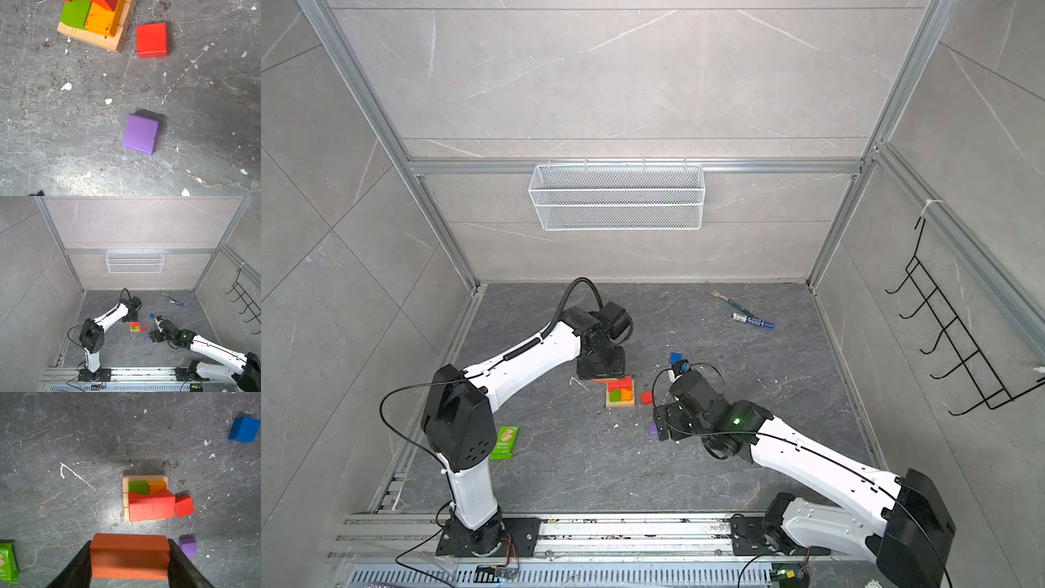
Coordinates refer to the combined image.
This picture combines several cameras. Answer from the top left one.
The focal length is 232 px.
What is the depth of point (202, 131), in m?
0.220
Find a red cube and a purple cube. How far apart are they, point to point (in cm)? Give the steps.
Red cube: pixel (151, 40), depth ≈ 23.1 cm
Purple cube: pixel (141, 133), depth ≈ 21.7 cm
Gap across the image ≈ 8.4 cm
Depth gap = 23.1 - 21.7 = 1.4 cm
Distance = √(gap across the image² + depth gap²) = √(8.4² + 1.4²) = 8.5 cm
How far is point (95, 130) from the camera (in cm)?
24.3
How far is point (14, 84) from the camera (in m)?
0.273
